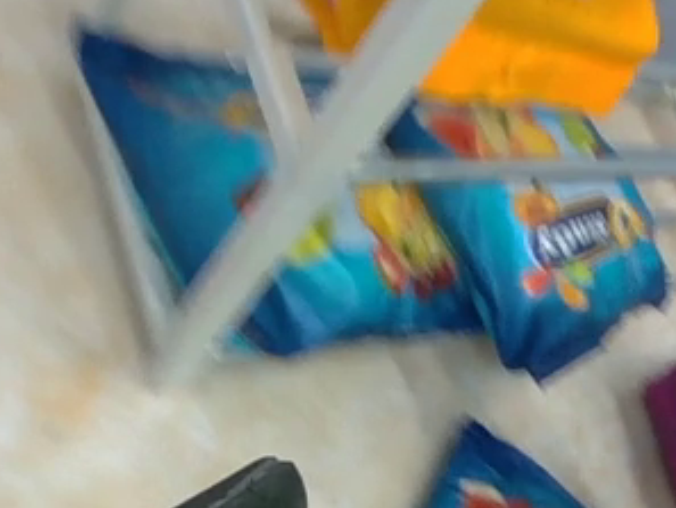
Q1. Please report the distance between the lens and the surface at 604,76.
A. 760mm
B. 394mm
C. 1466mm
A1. B.

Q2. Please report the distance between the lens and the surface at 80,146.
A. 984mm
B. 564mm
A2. B.

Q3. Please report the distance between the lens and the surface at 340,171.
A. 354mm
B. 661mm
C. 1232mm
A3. A.

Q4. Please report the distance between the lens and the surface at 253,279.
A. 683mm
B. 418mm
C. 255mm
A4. B.

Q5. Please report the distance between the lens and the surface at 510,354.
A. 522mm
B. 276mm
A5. A.

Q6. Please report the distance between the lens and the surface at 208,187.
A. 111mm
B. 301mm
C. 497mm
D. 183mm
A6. C.

